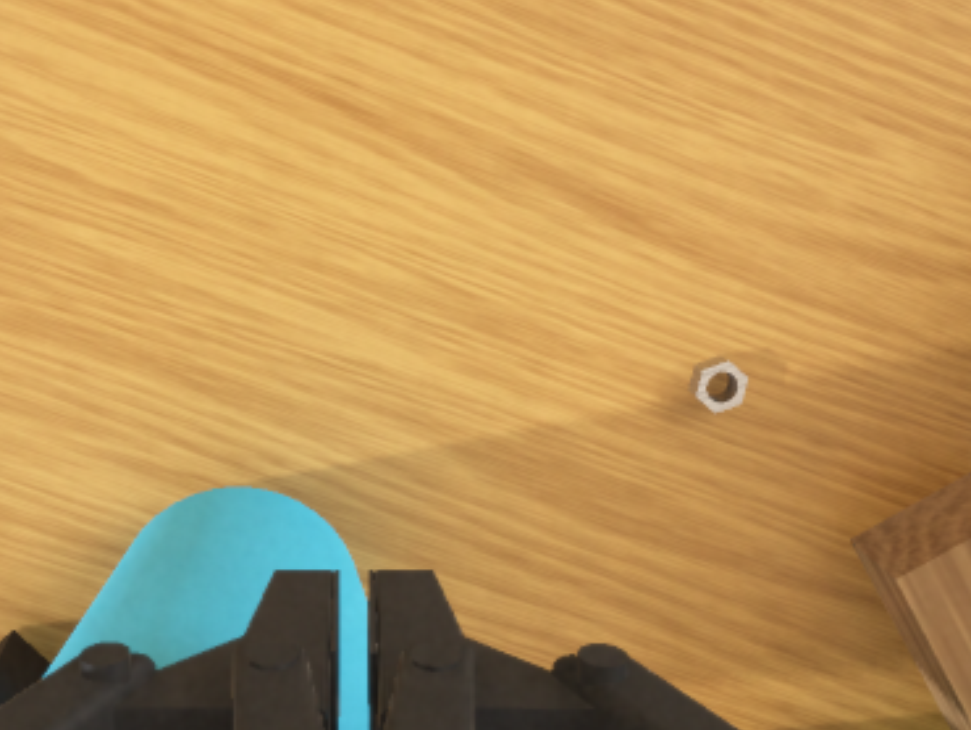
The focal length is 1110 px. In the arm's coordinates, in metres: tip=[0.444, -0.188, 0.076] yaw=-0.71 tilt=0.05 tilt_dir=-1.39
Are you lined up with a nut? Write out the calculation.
Nut: at (728, 392)
Spot straight below the gripper: (333, 388)
Error right in the image ≈ 0.081 m
Error up in the image ≈ -0.001 m
Image right, in the arm's axes = (cos(yaw), sin(yaw)) = (cos(-0.71), sin(-0.71)) = (0.758, -0.652)
Image up, in the arm's axes = (-sin(yaw), cos(yaw)) = (0.652, 0.758)
Move = error right * image right + error up * image up = 0.081 * (0.758, -0.652) + (-0.001) * (0.652, 0.758) = (0.061, -0.054) m
Goal = tip + move = (0.444, -0.188) + (0.061, -0.054) = (0.505, -0.242) m
Length of the move = sqrt(0.061^2 + (-0.054)^2) = 0.081 m
Lined up (within 0.02 m)? 0.081 >= 0.02, so no
